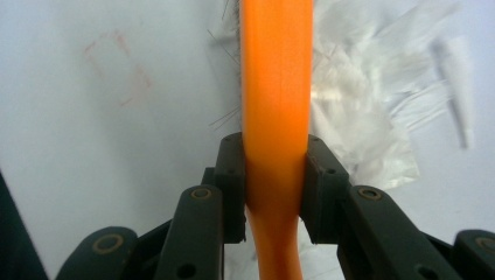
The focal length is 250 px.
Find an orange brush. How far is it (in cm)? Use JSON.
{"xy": [276, 20], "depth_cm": 7.6}
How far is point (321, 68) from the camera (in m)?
0.155
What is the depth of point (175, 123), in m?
0.157
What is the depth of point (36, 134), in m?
0.162
